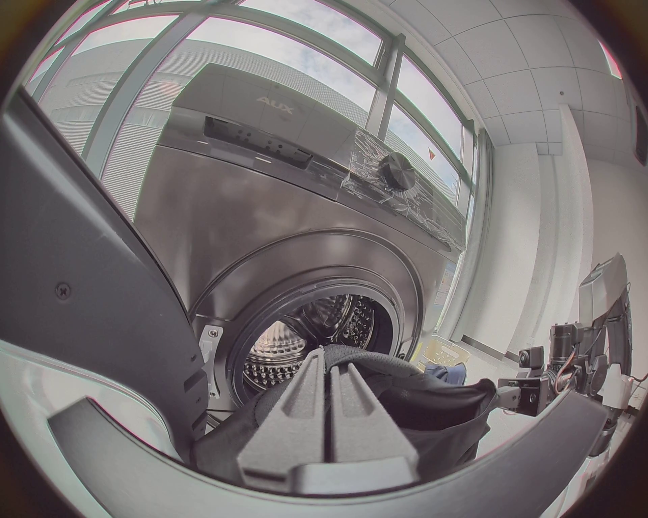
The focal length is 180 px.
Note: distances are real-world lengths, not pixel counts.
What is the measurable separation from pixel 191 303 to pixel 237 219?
10.7cm

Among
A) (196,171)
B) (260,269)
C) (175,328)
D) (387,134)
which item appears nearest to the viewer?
(175,328)

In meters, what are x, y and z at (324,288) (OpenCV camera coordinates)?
(0.001, 0.039, 0.227)

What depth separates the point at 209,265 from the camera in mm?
162

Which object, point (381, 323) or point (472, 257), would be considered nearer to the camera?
point (381, 323)

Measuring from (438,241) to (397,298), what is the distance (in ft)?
0.47

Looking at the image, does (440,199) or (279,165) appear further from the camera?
(440,199)

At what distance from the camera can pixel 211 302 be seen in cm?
17.4

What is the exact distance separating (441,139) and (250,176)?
6.865ft

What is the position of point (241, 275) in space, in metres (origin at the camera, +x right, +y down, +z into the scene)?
(-0.092, 0.018, 0.184)

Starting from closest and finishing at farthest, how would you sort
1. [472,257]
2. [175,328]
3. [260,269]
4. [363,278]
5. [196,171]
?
[175,328] < [196,171] < [260,269] < [363,278] < [472,257]

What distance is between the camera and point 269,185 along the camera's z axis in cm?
17.0

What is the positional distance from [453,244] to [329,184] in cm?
31.2

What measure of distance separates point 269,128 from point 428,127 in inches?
73.86

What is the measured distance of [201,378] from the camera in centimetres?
13.7

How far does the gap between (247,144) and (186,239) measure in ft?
0.37

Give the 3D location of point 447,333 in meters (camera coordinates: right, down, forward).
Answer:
(1.500, 0.910, 1.757)

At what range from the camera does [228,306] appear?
0.19m

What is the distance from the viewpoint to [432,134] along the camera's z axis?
1.29 meters

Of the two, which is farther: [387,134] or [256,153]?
[387,134]

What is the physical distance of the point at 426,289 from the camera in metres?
0.33

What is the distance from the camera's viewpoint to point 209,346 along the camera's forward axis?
0.581 ft

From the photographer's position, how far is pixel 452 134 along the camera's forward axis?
1503 mm
